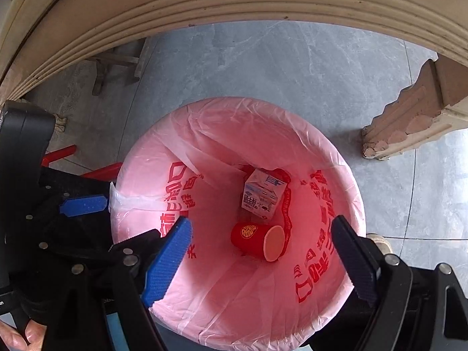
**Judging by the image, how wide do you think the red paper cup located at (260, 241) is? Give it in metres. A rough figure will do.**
Somewhere near 0.06 metres.

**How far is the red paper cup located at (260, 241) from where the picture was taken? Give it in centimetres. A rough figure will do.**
The red paper cup located at (260, 241) sits about 34 centimetres away.

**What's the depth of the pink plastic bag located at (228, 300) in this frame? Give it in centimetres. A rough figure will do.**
Around 23 centimetres.

